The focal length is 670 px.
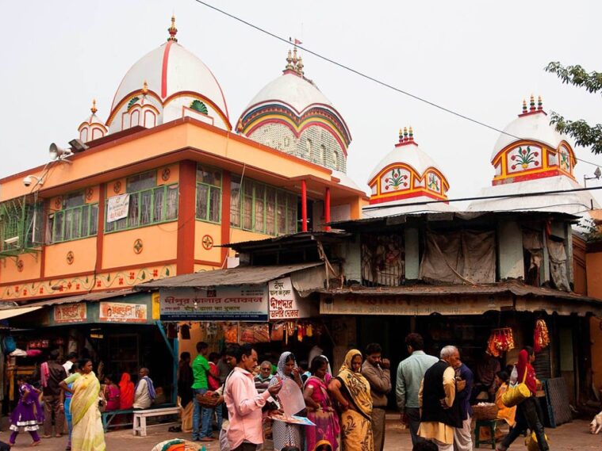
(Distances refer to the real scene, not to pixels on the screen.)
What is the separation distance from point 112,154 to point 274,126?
7.69m

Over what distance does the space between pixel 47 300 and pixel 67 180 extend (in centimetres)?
395

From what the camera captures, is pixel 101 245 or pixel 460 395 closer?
pixel 460 395

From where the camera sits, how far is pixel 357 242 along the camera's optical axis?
1432cm

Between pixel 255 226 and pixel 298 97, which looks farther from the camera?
pixel 298 97

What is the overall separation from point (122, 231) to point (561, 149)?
53.6ft

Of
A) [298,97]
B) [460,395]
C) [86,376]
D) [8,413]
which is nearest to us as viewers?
[460,395]

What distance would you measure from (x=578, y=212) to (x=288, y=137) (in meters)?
10.8

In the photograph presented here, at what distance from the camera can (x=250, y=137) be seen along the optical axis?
86.4ft

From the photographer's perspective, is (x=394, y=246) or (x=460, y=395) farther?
(x=394, y=246)

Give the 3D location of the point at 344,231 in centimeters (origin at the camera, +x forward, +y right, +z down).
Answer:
(1437, 94, 14)

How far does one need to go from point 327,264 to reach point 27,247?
12.7 metres

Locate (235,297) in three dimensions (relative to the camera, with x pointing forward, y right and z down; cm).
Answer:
(1314, -127, 140)

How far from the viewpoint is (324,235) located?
14.1m

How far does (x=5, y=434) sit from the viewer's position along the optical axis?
1405 centimetres

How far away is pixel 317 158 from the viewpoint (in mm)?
26368

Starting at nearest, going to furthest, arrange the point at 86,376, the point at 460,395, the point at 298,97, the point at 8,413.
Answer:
the point at 460,395 → the point at 86,376 → the point at 8,413 → the point at 298,97

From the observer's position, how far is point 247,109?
89.1ft

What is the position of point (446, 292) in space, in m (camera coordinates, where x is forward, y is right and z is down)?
(11.87, 2.61, 1.19)

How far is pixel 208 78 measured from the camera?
2387cm

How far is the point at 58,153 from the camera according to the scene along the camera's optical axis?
21647mm

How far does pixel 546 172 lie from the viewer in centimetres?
2450

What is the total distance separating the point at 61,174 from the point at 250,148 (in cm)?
656
